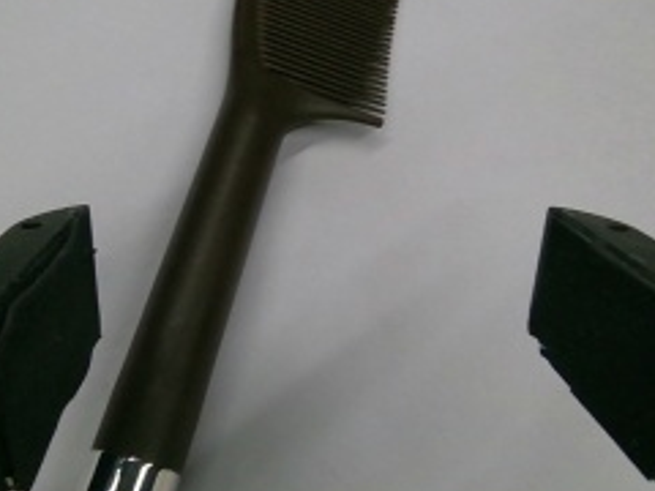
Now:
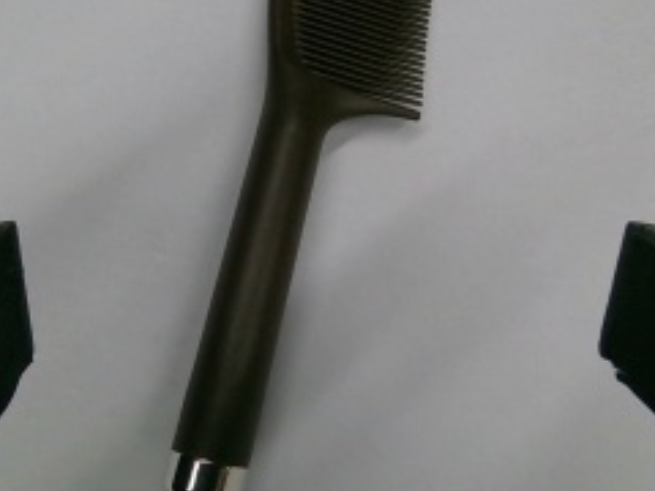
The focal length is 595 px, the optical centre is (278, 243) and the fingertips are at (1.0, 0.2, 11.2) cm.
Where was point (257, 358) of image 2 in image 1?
[200, 348]
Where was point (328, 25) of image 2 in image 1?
[294, 29]
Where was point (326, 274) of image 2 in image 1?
[282, 277]
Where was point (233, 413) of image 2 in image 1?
[169, 406]
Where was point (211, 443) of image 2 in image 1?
[141, 441]
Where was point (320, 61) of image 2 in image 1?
[283, 65]
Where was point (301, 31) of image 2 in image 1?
[266, 33]
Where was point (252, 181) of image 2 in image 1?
[204, 170]
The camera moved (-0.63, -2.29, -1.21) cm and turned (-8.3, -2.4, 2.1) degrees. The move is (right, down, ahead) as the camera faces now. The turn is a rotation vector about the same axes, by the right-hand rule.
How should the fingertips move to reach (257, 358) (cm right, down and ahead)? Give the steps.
Same point in image 1: (200, 348)
Lens distortion: small
Without the rotation = (200, 348) rotated by (8.3, 2.4, -2.1) degrees = (228, 263)
Shift in y = 263 − 358 = -95 px
Pixels from centre = 263 − 243 = 20 px
Depth = (focal length × move down − pixels from centre × move ahead) / shift = (595 × (-2.29) − 20 × (-1.21)) / (-95) = (-1362.55 − (-24.2)) / (-95) = -1338.35 / (-95) = 14.1 cm
Right of the camera = (x − centre x) × depth / focal length = (257 − 278) × 14.1 / 595 = -0.5 cm
Down from the camera = (y − centre y) × depth / focal length = (358 − 243) × 14.1 / 595 = 2.7 cm
Offset = (right, down, depth) − fingertips = (-0.5, 2.7, 14.1) − (1.0, 0.2, 11.2) = (-1.5, 2.5, 2.9) cm
Between the fingers? no
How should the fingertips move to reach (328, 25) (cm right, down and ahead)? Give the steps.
Same point in image 1: (294, 29)
Lens distortion: small
Without the rotation = (294, 29) rotated by (8.3, 2.4, -2.1) degrees = (311, -76)
Shift in y = -76 − 25 = -101 px
Pixels from centre = -76 − 243 = -319 px
Depth = (focal length × move down − pixels from centre × move ahead) / shift = (595 × (-2.29) − (-319) × (-1.21)) / (-101) = (-1362.55 − 385.99) / (-101) = -1748.54 / (-101) = 17.3 cm
Right of the camera = (x − centre x) × depth / focal length = (328 − 278) × 17.3 / 595 = 1.5 cm
Down from the camera = (y − centre y) × depth / focal length = (25 − 243) × 17.3 / 595 = -6.3 cm
Offset = (right, down, depth) − fingertips = (1.5, -6.3, 17.3) − (1.0, 0.2, 11.2) = (0.5, -6.5, 6.1) cm
Between the fingers? no
